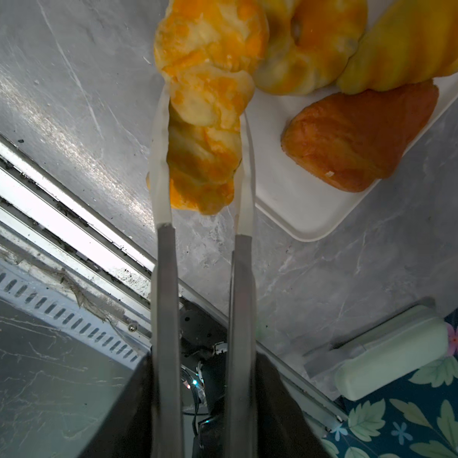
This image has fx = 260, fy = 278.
Would the brown pastry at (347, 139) mostly fit inside a crop of the image's right half?
[A] no [B] yes
[B] yes
Does moving the brown pastry to the image centre require decreasing its x-coordinate?
[A] no [B] yes
[B] yes
